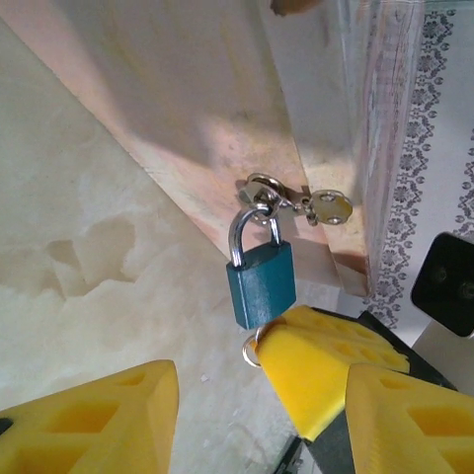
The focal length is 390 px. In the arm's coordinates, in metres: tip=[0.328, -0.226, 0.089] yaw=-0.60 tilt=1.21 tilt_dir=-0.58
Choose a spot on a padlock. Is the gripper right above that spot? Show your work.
Padlock: pixel (260, 274)
Spot straight below the gripper: (35, 315)
Offset right in the picture ≈ 0.040 m
Offset up in the picture ≈ 0.005 m
Picture right, in the arm's axes = (cos(yaw), sin(yaw)) = (cos(-0.60), sin(-0.60)) = (0.825, -0.565)
Picture up, in the arm's axes = (-sin(yaw), cos(yaw)) = (0.565, 0.825)
Move = offset right · picture right + offset up · picture up = 0.040 · (0.825, -0.565) + 0.005 · (0.565, 0.825) = (0.036, -0.018) m
Goal = tip + move = (0.328, -0.226) + (0.036, -0.018) = (0.364, -0.244) m
Length of the move = √(0.036² + (-0.018)²) = 0.040 m
Lined up (within 0.02 m)? 0.040 ≥ 0.02, so no
